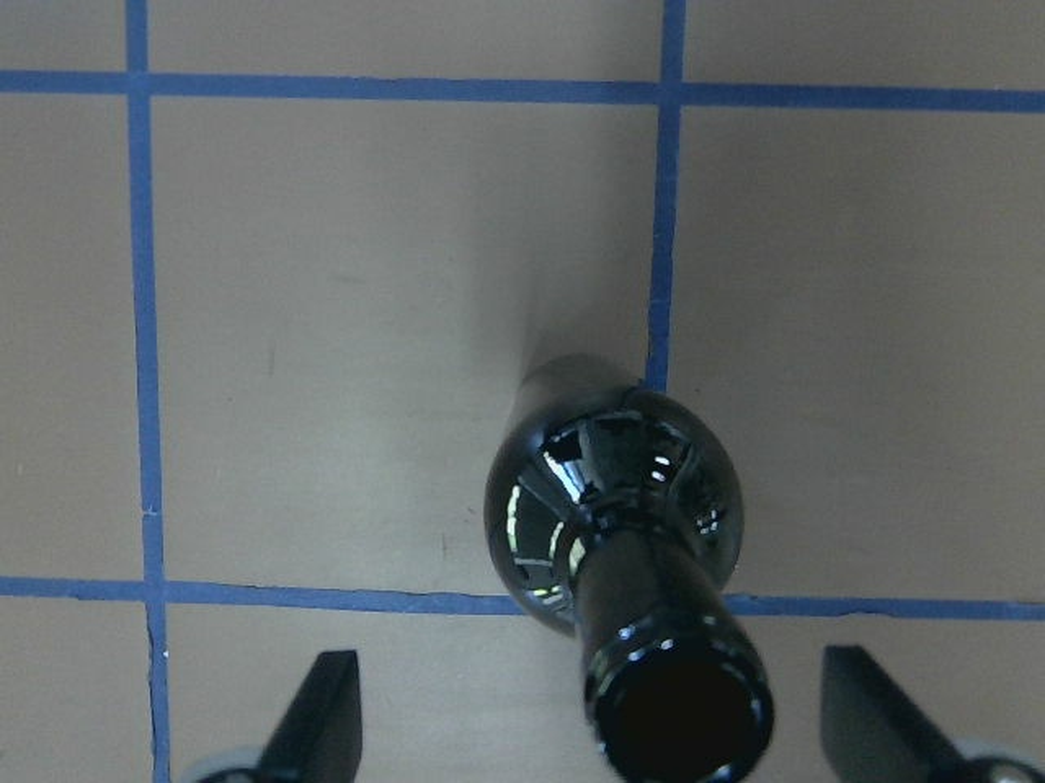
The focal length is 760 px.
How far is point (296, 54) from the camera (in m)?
0.336
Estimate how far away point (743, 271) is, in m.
0.348
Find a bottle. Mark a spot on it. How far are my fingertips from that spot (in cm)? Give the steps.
Where the fingertips would meet: pixel (585, 665), depth ≈ 16.0 cm
Bottle: pixel (614, 514), depth ≈ 17.4 cm
Forward = object depth − fingertip depth = 17.4 − 16.0 = 1.4 cm
Right of the fingertips ≈ 0.8 cm
Down from the fingertips ≈ -3.0 cm
Distance = √(forward² + right² + down²) = √(1.4² + 0.8² + (-3.0)²) = 3.4 cm
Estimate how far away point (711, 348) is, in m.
0.353
